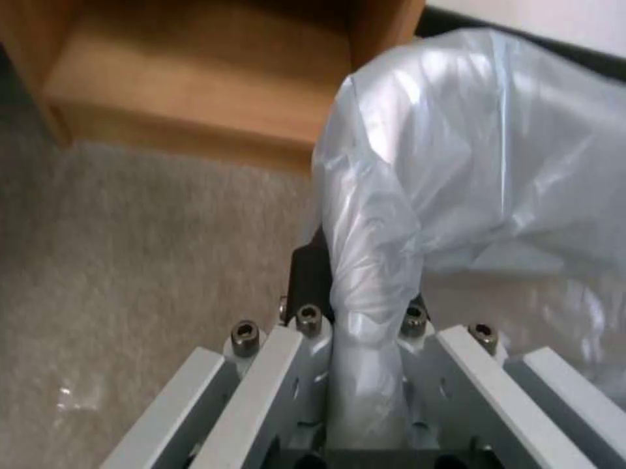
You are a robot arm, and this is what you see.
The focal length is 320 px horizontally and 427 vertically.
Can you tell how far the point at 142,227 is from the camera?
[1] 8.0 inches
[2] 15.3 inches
[2] 15.3 inches
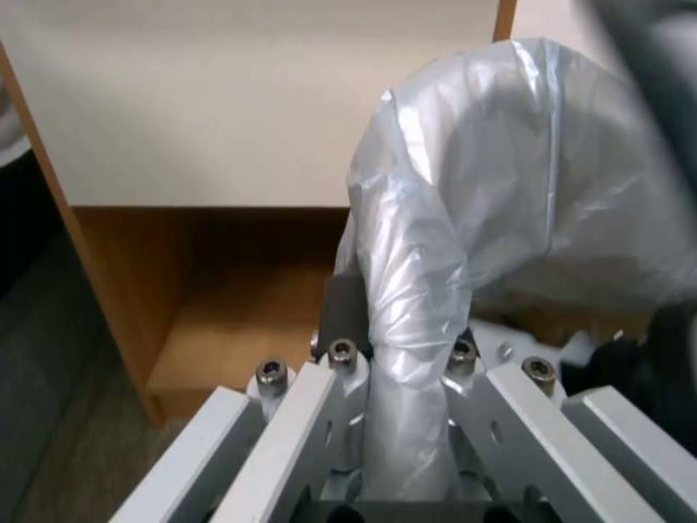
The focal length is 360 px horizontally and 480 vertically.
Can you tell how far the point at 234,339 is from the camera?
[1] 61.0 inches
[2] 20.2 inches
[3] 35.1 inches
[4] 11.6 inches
[2] 20.2 inches
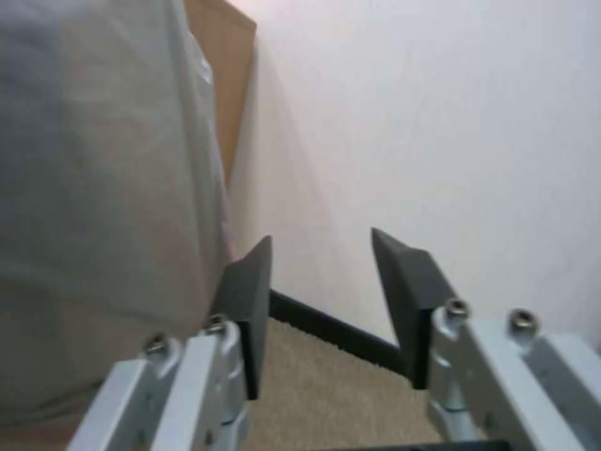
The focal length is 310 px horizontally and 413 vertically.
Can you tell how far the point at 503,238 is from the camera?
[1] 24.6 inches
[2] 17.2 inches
[1] 24.6 inches
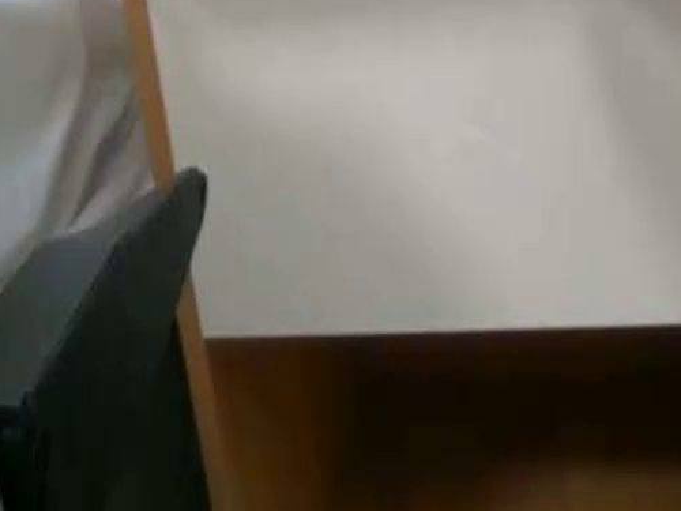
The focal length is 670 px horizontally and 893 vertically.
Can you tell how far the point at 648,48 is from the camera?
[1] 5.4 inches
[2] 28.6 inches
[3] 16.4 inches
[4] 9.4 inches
[4] 9.4 inches
